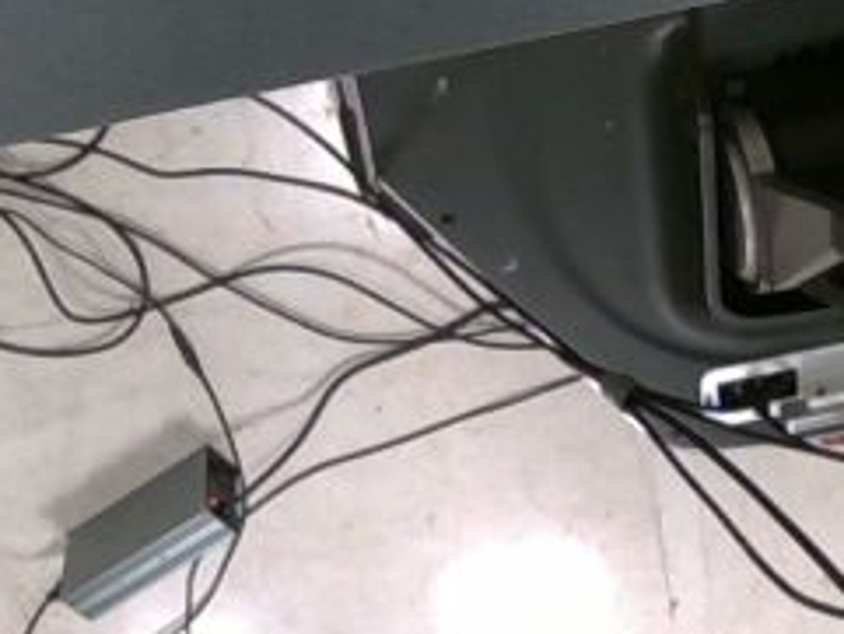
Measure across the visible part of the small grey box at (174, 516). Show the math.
Physical size ≈ 23.6 cm
Endpoints: (62, 585), (236, 480)
Apparent size = √((236 − 62)² + (585 − 480)²) = 203 px
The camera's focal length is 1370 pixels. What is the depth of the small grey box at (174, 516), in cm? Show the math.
Depth = focal length × physical size / apparent size = 1370 × 23.6 / 203 = 159.3 cm
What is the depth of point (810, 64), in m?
0.905
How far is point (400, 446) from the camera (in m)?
1.586
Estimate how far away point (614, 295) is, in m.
1.015
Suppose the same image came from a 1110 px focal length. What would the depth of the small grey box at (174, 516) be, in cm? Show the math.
Depth = focal length × physical size / apparent size = 1110 × 23.6 / 203 = 129.0 cm
